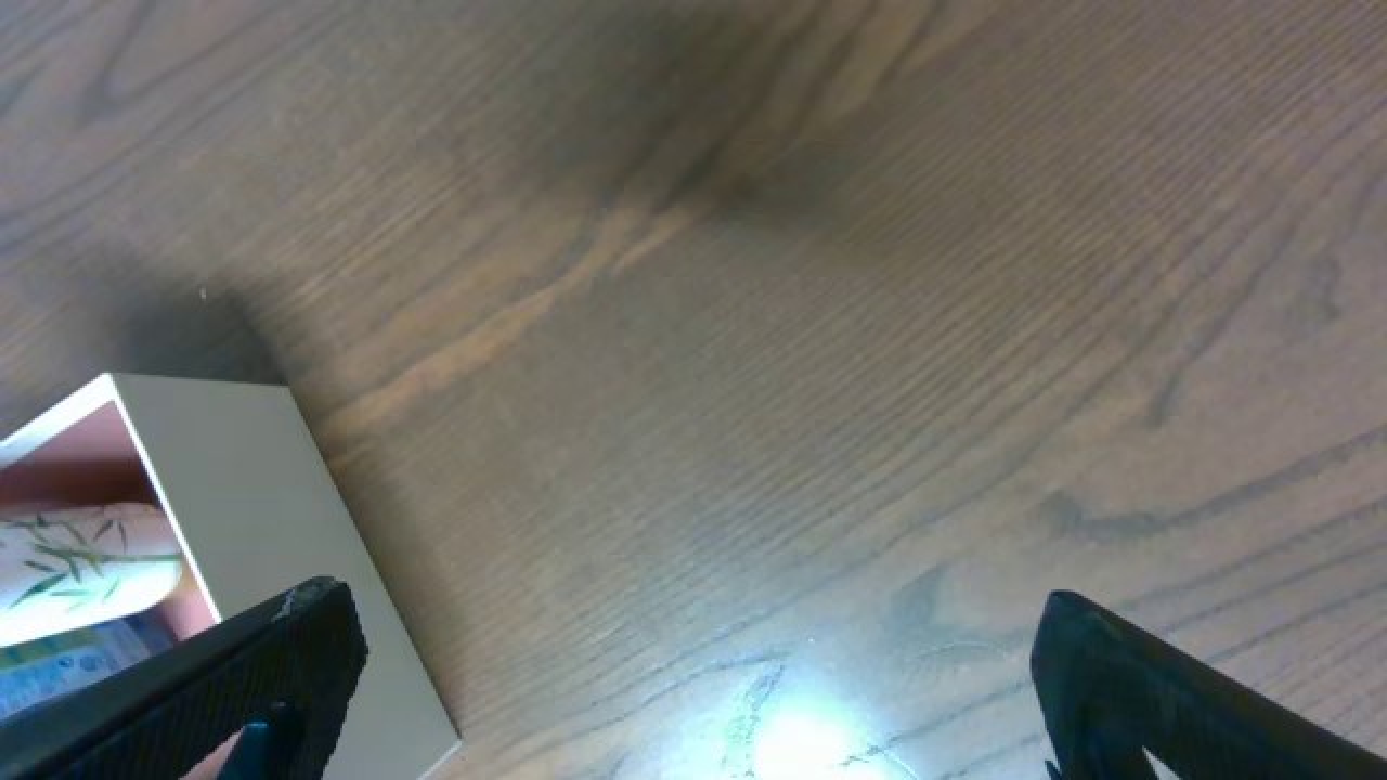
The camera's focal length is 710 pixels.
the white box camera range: 28.0 cm
